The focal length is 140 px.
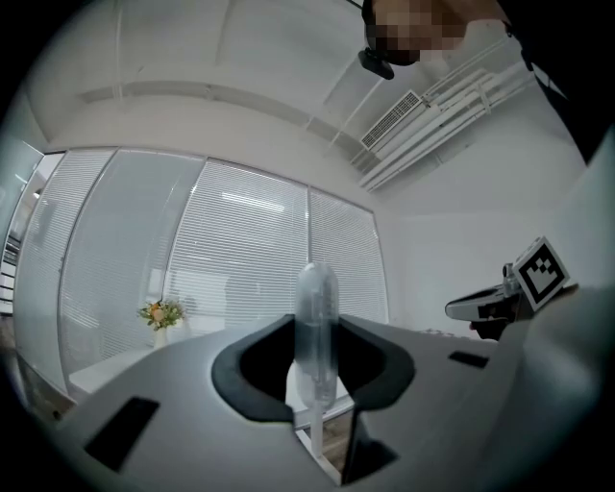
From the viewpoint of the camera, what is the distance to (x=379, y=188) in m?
2.04

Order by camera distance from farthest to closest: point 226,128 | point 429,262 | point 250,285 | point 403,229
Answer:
point 403,229
point 429,262
point 226,128
point 250,285

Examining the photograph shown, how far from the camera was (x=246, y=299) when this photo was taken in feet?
2.97

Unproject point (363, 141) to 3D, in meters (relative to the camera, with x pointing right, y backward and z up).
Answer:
(0.625, -1.374, 1.191)

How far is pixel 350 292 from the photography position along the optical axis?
4.295ft

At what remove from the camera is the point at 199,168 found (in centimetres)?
95.0

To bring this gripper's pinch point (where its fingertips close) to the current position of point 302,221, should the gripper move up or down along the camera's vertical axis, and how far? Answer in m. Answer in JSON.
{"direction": "up", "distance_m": 0.278}

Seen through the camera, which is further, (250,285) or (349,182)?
(349,182)

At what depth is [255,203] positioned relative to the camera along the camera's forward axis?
3.659 ft

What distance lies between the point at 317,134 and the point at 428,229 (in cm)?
190.6

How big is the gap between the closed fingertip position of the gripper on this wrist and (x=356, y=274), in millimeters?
1402

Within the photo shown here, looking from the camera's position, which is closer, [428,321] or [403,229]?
[428,321]

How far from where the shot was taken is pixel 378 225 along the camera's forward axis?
1.77 meters

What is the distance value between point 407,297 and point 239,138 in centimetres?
254.4

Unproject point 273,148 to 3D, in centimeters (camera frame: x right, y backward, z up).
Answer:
(-36.8, -133.0, 103.2)

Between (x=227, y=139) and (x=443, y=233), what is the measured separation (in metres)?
2.46

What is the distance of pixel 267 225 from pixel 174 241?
2.245 feet

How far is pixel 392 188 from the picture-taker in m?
1.86

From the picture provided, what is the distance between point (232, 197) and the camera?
1.04 metres

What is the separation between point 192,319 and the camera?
70.7 cm

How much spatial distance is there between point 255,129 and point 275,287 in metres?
1.66

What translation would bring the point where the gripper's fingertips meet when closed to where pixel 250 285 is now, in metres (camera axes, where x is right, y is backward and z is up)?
(-0.408, -0.830, -0.218)

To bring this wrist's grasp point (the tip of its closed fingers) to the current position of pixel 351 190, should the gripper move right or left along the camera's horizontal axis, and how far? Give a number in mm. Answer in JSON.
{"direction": "right", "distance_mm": 528}

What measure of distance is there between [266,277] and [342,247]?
2.574 ft

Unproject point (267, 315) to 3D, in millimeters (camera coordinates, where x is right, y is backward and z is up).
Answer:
(-286, -937, -484)

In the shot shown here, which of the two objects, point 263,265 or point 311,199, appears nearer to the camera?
point 263,265

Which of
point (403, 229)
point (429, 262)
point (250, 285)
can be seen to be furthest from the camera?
point (403, 229)
